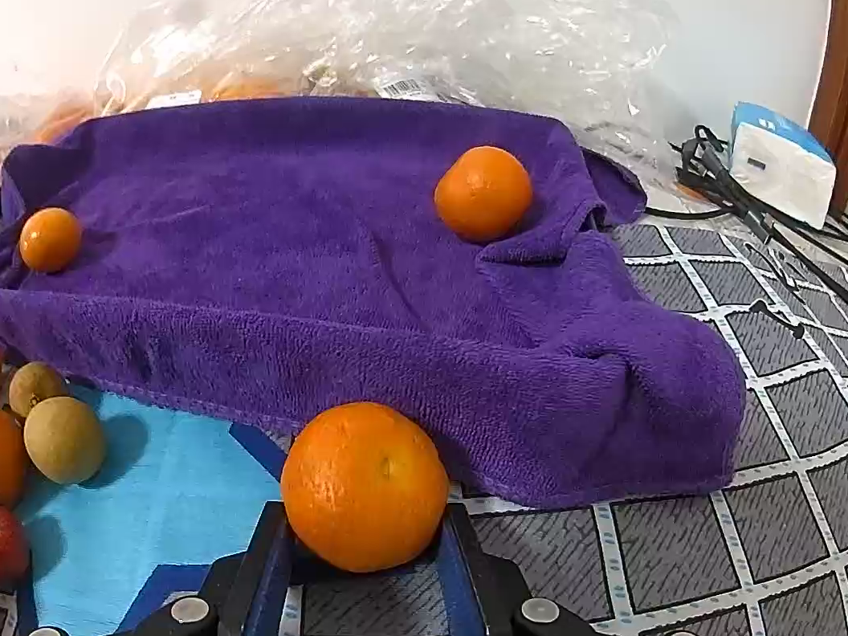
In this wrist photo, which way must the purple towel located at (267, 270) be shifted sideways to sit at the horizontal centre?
Right
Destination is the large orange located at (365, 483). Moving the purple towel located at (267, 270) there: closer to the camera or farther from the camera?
Closer
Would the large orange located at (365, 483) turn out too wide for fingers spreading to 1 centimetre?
Yes
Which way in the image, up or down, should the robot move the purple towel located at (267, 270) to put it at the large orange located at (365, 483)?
Down
